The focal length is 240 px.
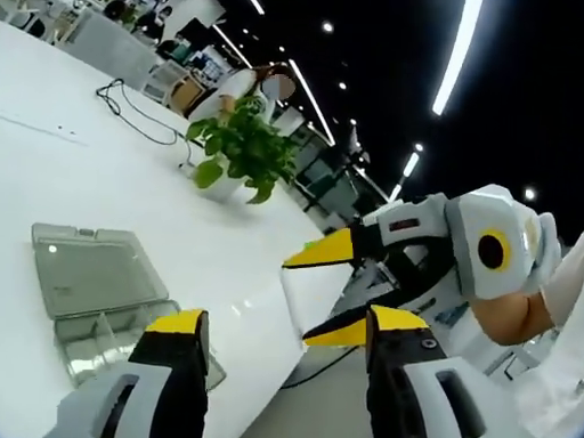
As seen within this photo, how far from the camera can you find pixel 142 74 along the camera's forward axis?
0.850 metres

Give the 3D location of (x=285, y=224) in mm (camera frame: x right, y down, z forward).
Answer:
(-31, 25, 1179)

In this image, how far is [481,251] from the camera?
11.8 centimetres

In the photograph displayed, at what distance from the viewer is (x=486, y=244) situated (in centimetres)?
11.3

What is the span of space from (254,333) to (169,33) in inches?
223.87

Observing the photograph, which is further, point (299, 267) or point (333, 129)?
point (333, 129)

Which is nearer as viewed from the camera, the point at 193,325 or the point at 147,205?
the point at 193,325

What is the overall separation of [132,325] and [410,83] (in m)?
3.818

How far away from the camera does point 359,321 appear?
0.481 feet

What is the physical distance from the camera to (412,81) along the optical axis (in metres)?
2.715

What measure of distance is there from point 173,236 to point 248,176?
318 mm

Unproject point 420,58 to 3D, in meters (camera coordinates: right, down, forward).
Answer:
(1.665, -2.003, 2.235)

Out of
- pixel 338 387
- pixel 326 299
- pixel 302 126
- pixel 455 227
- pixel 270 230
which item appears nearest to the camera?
pixel 455 227

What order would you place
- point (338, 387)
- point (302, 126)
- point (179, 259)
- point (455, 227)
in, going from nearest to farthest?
point (455, 227), point (338, 387), point (179, 259), point (302, 126)

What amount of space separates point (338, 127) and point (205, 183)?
5221mm

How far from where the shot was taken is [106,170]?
360 millimetres

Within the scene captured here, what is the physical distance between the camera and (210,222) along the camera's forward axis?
581 mm

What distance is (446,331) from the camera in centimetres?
199.2

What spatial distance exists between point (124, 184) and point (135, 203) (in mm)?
54

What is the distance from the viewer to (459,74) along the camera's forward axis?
1.512 metres

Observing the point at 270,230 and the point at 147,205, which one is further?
the point at 270,230

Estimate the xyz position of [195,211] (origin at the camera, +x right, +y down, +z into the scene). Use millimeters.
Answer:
(-238, -17, 563)

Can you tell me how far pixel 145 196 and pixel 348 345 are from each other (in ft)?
1.507
